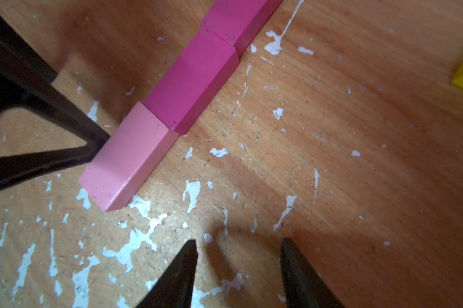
[INFO] forward TCP travel left to the skewed light pink block near (115,174): 2.8 cm
[INFO] the skewed light pink block near (115,174) horizontal side vs hand: Left
